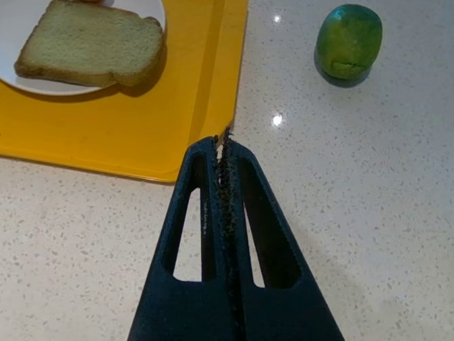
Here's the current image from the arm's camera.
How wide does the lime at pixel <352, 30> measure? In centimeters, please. 6.0 centimeters
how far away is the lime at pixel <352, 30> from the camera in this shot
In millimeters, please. 416 millimeters
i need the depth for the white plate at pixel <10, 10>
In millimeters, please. 472 millimeters
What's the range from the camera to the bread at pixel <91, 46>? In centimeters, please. 43.0 centimeters
